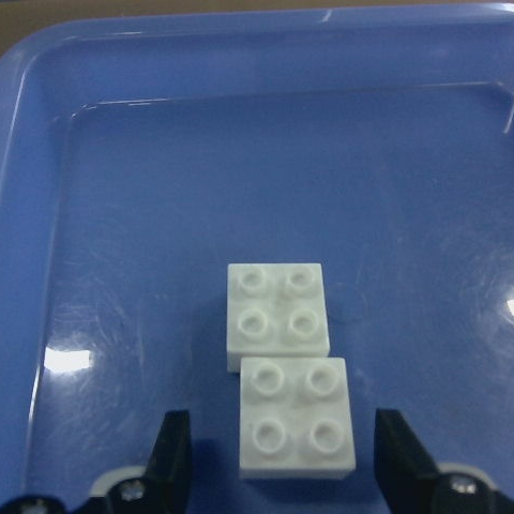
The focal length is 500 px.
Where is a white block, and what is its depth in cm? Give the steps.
Position in the image: (297, 425)
Endpoints: (297, 358), (297, 477)
Size in the image = 477 - 358 = 119 px
Physical size ~ 3.3 cm
Distance = focal length * physical size / size in the image = 500 * 3.3 / 119 = 13.9 cm
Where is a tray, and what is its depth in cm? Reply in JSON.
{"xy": [396, 147], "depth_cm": 22.6}
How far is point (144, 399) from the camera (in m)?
0.164
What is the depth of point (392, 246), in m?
0.197
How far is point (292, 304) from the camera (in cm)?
16.2
